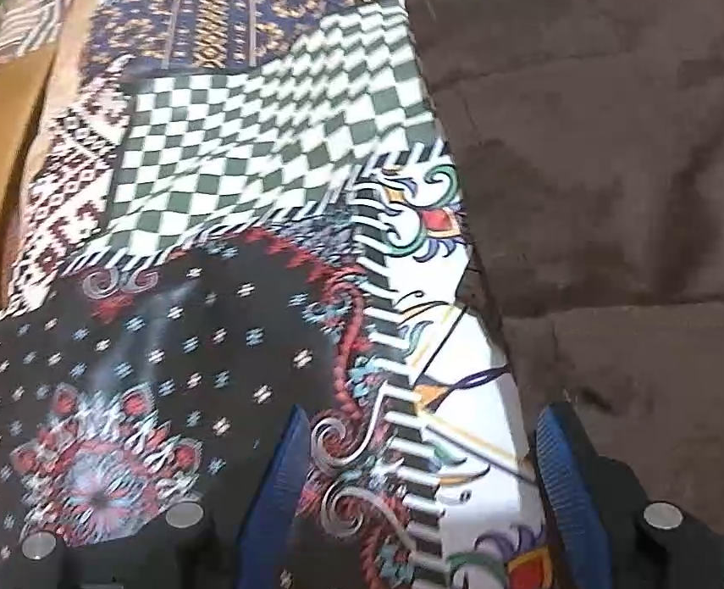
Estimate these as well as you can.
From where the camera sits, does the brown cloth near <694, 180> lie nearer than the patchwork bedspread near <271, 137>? yes
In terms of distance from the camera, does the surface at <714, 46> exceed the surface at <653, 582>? yes
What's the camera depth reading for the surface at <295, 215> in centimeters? 24.2 centimeters
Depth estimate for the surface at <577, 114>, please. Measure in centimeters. 18.8 centimeters
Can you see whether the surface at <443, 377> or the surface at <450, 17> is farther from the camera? the surface at <450, 17>
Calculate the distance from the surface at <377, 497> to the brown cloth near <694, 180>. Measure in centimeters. 16.3 centimeters
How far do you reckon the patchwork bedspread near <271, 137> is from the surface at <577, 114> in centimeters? 19.5 centimeters
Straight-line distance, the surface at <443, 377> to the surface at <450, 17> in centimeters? 17.8 centimeters
